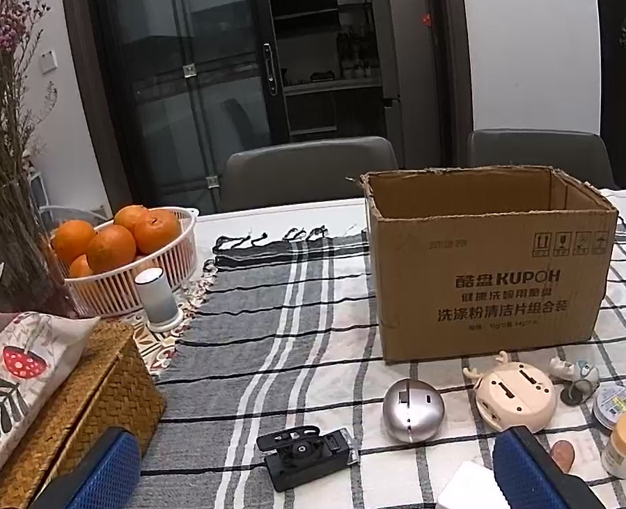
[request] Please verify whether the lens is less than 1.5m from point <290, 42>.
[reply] no
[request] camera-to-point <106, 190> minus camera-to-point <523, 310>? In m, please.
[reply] ~1.397m
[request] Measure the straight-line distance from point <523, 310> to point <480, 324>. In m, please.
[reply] ~0.044m
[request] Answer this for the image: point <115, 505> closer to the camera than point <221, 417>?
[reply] yes
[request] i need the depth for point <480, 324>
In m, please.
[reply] ~0.376m
